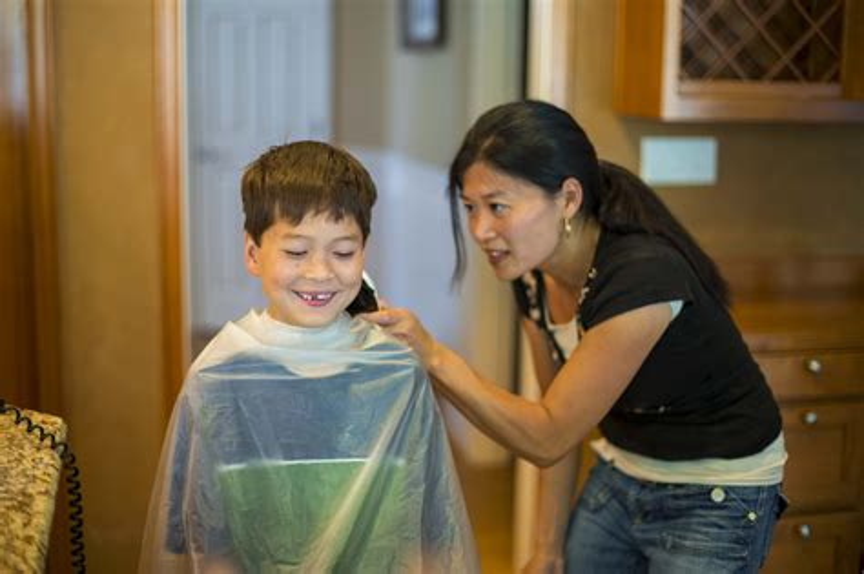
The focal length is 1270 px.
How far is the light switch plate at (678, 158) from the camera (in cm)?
328.3
